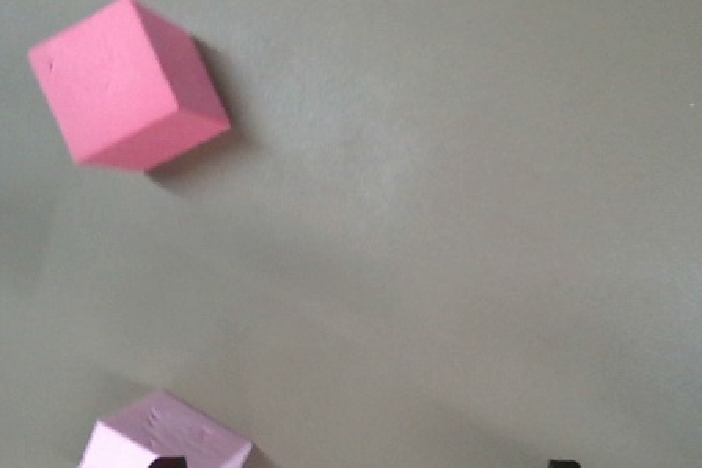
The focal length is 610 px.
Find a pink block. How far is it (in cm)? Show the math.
Pixel: (123, 77)
Opposite edges: (92, 16), (164, 161)
Apparent size = √((164 − 92)² + (161 − 16)²) = 162 px
Physical size ≈ 7.8 cm
Depth = focal length × physical size ÷ apparent size = 610 × 7.8 ÷ 162 = 29.4 cm
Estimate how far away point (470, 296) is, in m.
0.325
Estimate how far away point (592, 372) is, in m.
0.319
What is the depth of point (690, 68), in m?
0.303
